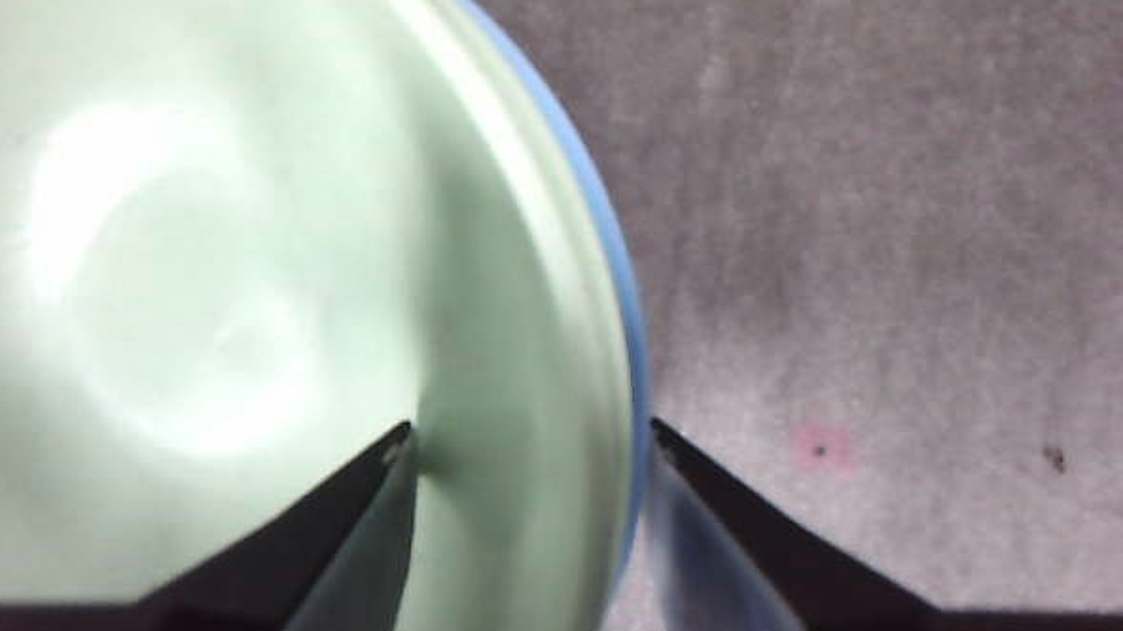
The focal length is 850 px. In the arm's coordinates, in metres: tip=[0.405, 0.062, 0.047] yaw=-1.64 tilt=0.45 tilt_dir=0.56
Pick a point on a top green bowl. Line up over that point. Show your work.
Top green bowl: pixel (197, 262)
Spot straight below the gripper: (531, 442)
Gap right in the picture: about -0.065 m
Gap up in the picture: about 0.028 m
Picture right, in the arm's axes = (cos(yaw), sin(yaw)) = (cos(-1.64), sin(-1.64)) = (-0.069, -0.998)
Picture up, in the arm's axes = (-sin(yaw), cos(yaw)) = (0.998, -0.069)
Move = gap right * picture right + gap up * picture up = -0.065 * (-0.069, -0.998) + 0.028 * (0.998, -0.069) = (0.032, 0.063) m
Goal = tip + move = (0.405, 0.062) + (0.032, 0.063) = (0.437, 0.125) m
Length of the move = sqrt(0.032^2 + 0.063^2) = 0.071 m
Lined up before moving (within 0.02 m)? 0.071 >= 0.02, so no
